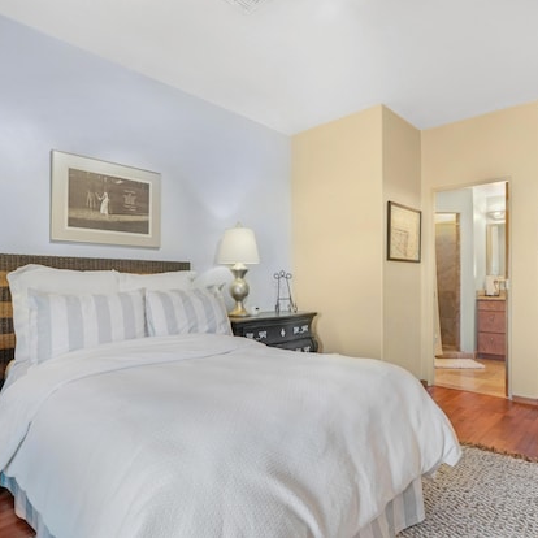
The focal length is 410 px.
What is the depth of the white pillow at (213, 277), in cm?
362.7
